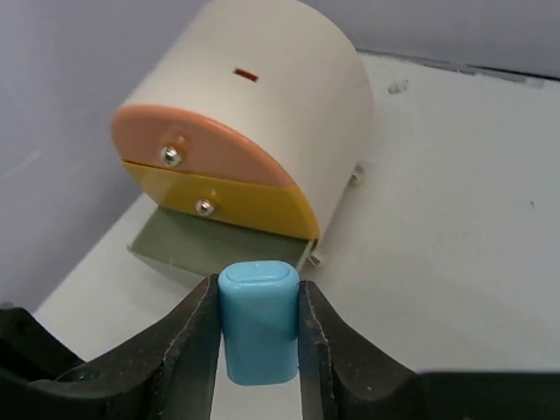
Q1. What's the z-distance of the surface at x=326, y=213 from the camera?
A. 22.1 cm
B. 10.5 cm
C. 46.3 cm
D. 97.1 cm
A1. C.

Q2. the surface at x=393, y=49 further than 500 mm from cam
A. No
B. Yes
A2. B.

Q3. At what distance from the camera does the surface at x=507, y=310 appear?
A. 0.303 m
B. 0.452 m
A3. B.

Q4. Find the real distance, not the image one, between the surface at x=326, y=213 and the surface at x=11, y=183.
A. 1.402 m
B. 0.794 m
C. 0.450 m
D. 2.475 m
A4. C.

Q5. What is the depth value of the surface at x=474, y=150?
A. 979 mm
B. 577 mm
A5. B.

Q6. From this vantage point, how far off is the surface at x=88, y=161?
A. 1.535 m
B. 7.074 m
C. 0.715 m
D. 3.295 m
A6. C.

